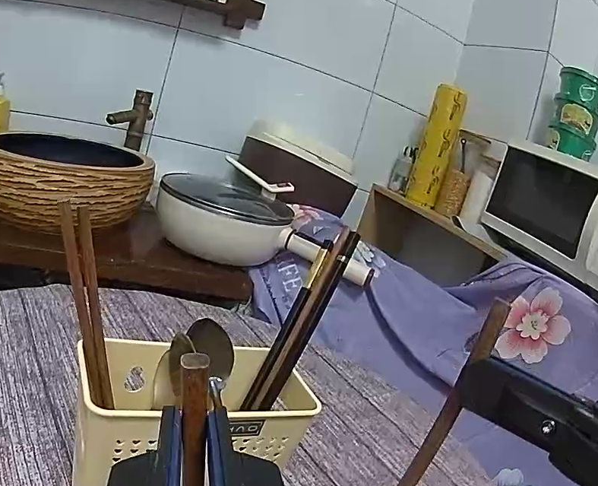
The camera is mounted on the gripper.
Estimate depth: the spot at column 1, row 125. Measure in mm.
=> Roughly 947 millimeters.
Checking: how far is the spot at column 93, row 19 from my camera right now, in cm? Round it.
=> About 100 centimeters from the camera.
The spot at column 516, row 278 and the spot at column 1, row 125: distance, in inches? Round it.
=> Roughly 48 inches.
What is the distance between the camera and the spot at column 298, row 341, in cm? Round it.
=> I'd say 31 centimeters.
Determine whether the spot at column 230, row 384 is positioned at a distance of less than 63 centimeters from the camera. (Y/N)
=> Y.
